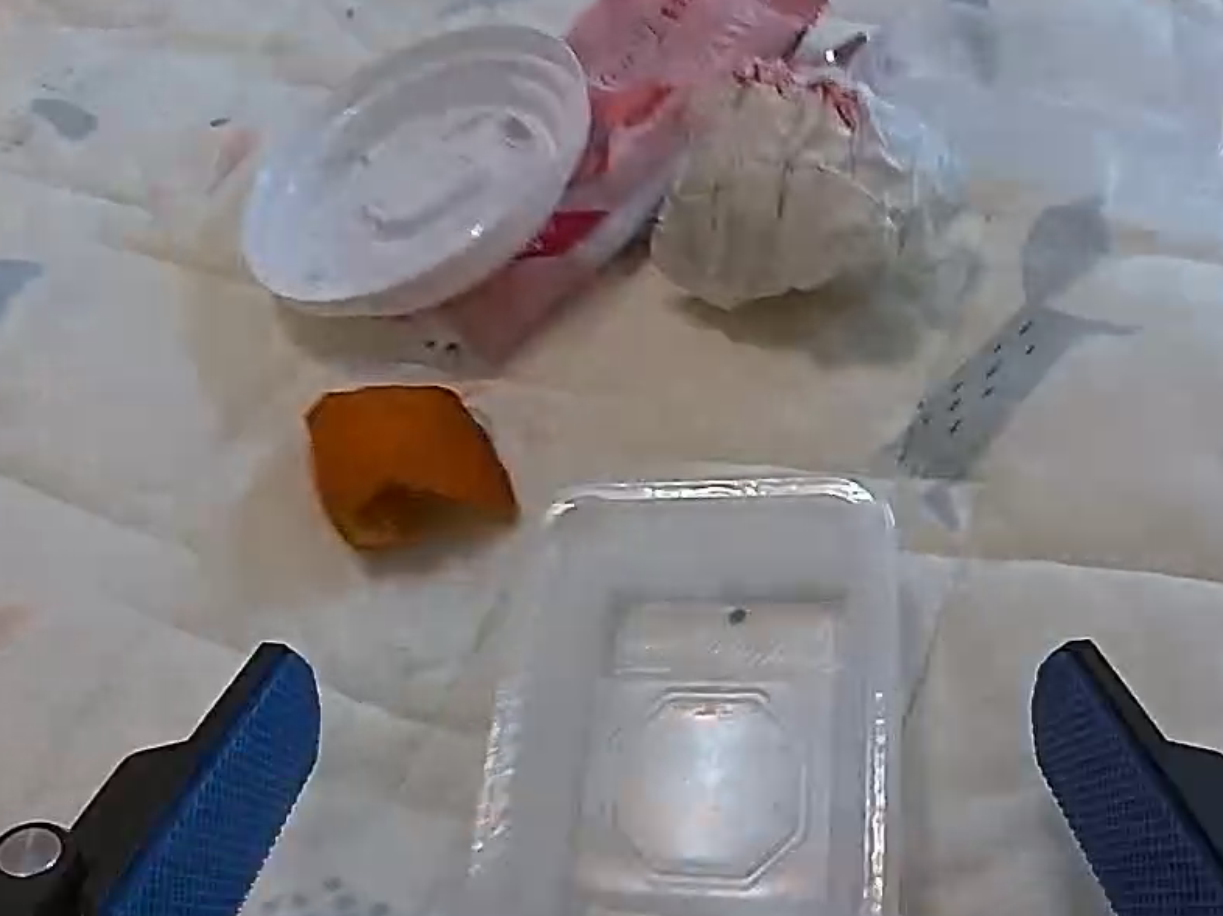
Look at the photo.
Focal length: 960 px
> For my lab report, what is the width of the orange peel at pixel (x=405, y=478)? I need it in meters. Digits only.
0.037
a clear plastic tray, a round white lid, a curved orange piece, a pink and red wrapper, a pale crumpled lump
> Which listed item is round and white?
Lid
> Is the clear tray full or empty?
It looks empty.
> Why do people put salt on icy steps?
Salt lowers the freezing point of water, so it helps the ice melt.
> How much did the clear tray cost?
I can't tell the clear tray's price from a photo.
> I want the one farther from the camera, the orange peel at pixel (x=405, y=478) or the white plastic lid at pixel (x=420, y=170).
white plastic lid
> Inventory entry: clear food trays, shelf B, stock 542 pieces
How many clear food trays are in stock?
The entry lists 542 pieces in stock.
